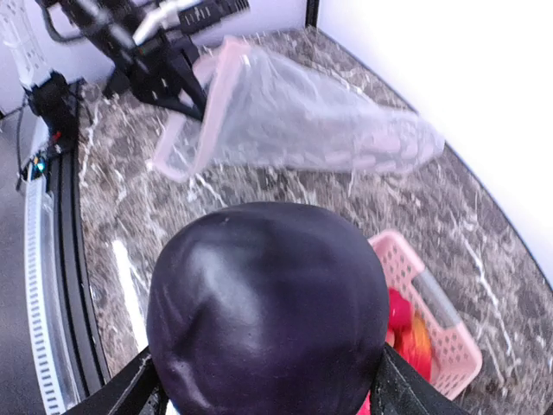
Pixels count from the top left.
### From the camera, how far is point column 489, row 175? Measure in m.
0.480

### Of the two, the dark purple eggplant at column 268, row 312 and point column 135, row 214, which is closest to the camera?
dark purple eggplant at column 268, row 312

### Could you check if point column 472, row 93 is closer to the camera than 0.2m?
Nope

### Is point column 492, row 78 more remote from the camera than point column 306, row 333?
Yep

